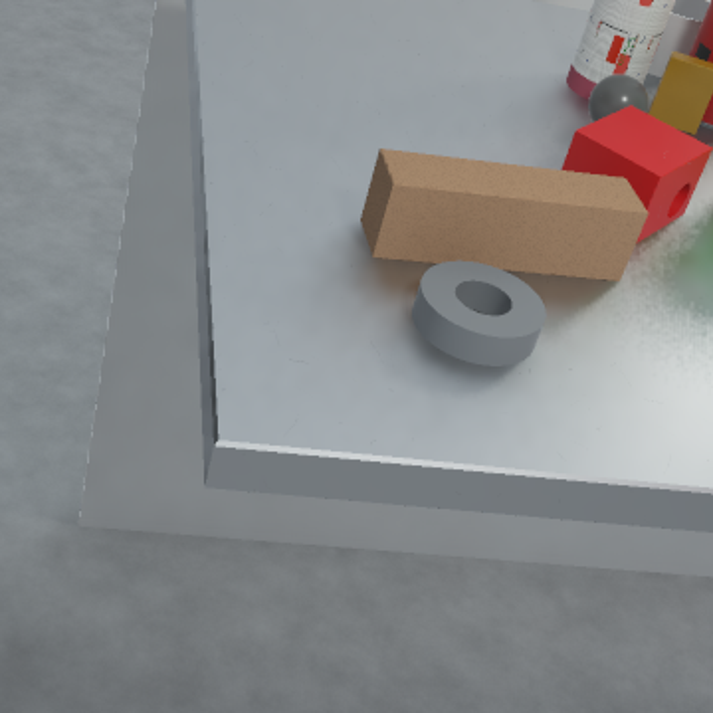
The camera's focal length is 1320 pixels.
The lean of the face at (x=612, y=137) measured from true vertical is 89 degrees.
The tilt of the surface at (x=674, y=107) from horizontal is 90 degrees.
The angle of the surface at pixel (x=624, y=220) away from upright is 2 degrees.
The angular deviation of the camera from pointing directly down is 55 degrees.
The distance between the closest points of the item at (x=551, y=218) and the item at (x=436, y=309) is 2.3 centimeters.
